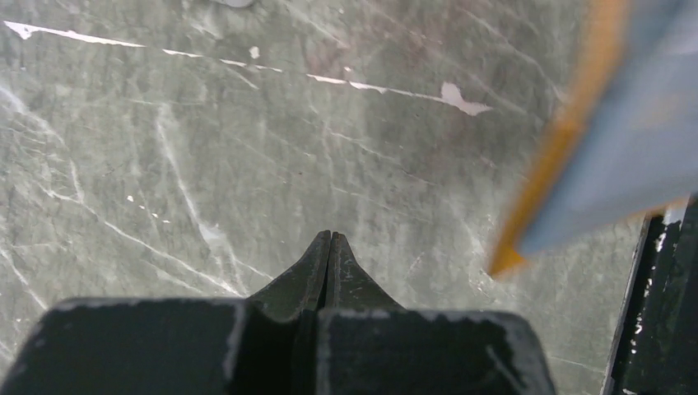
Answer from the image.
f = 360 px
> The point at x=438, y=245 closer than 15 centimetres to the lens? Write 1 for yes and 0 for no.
0
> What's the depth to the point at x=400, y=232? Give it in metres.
about 0.224 metres
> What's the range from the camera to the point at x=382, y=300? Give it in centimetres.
about 8.0 centimetres
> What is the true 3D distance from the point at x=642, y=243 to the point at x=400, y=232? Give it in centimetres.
about 14.5 centimetres
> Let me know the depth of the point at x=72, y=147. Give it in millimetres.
about 240 millimetres
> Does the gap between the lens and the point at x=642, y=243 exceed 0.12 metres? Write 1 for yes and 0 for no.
1
